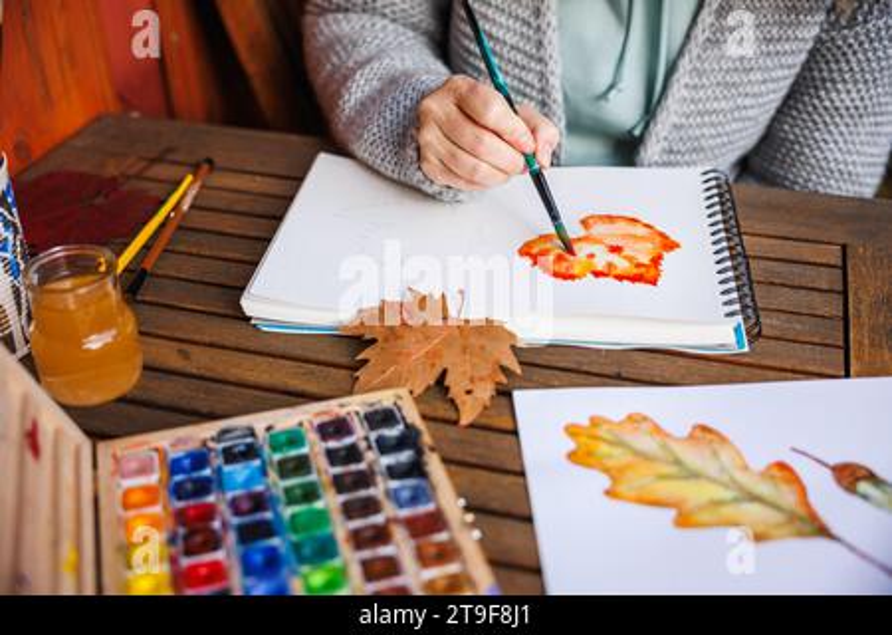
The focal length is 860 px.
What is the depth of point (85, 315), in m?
0.65
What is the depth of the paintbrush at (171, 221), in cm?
84.2
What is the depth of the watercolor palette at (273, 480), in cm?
54.6
